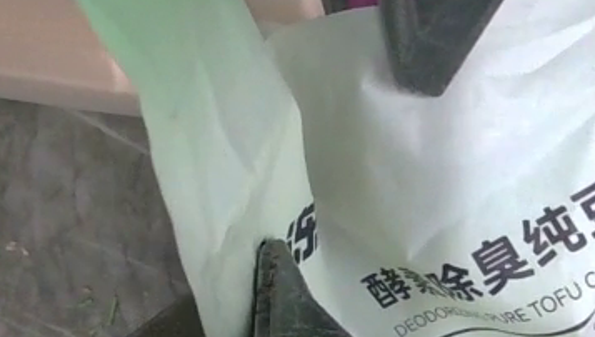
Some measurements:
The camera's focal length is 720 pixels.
Q: How far away does the surface at (2, 227) sit from the point where this was shot?
A: about 26 cm
Q: I need the actual distance from the surface at (409, 99) to the surface at (392, 314), not the on-screen one.
A: about 5 cm
Q: 30 cm — is the surface at (392, 314) closer than that to the camera?
A: yes
Q: what depth is the surface at (570, 117) at
A: about 17 cm
Q: Would you say the surface at (470, 145) sits under 40 cm away from the camera?
A: yes
Q: Are the camera and the surface at (465, 196) separated by more than 7.6 cm?
A: yes
Q: What depth does the camera see the surface at (347, 181) at?
A: about 17 cm
Q: How far does the camera sit from the surface at (409, 99)?
A: about 16 cm
